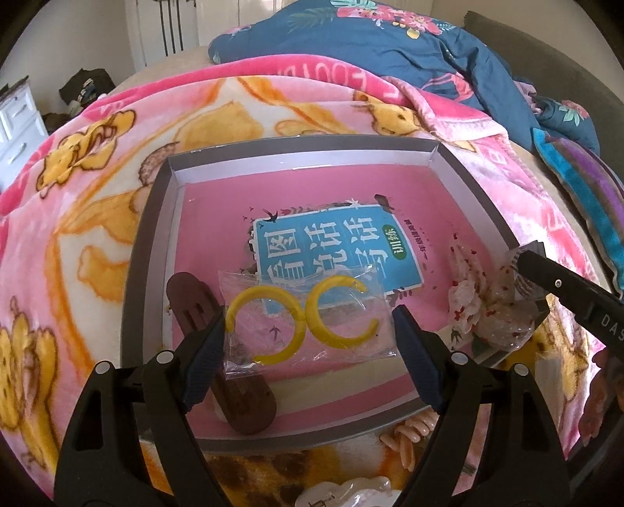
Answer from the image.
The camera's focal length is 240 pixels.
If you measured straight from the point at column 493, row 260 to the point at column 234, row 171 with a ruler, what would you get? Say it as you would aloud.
two hundred seventy-one millimetres
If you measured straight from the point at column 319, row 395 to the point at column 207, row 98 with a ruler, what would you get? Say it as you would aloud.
four hundred thirty-two millimetres
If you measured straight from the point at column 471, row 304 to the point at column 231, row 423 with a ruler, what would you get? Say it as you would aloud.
one hundred sixty-five millimetres
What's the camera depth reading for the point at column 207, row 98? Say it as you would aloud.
three hundred twenty-one millimetres
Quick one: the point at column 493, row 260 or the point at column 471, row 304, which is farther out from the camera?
the point at column 493, row 260
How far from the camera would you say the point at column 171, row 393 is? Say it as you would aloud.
fifty-two millimetres
